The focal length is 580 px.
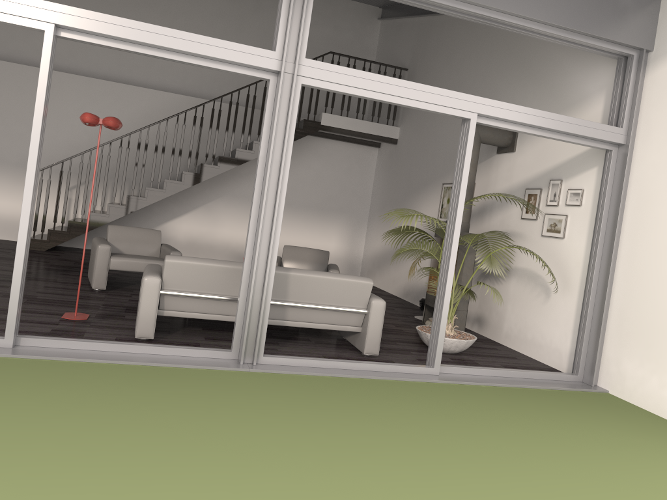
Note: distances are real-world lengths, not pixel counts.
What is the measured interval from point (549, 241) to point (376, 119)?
21.1ft

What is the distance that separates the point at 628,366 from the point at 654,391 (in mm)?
312

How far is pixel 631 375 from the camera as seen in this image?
4918 mm

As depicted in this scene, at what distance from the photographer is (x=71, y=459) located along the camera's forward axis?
2.53 metres

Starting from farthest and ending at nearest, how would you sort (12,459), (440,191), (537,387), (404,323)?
(440,191), (404,323), (537,387), (12,459)

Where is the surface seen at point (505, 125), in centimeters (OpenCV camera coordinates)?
(147, -87, 493)

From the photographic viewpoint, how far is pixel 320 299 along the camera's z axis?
5.05 m

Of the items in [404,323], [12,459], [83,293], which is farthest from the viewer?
[404,323]

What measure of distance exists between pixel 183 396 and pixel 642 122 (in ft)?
14.7

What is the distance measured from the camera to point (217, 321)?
227 inches

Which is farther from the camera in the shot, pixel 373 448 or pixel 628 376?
pixel 628 376

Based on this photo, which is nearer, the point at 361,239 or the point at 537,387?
the point at 537,387

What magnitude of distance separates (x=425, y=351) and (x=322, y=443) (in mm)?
2817

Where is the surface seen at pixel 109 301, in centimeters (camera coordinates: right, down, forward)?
(-233, 77, 598)

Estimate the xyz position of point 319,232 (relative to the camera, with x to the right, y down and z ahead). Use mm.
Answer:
(-278, 101, 11441)

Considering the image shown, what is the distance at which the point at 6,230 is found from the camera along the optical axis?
32.4 ft

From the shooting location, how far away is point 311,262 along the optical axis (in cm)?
792

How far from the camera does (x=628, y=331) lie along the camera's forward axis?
5.01 metres

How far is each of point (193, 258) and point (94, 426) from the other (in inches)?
77.3

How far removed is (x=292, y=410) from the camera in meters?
3.53

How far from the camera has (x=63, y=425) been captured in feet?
9.37

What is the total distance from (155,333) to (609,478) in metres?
3.54

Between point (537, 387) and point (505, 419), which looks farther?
point (537, 387)
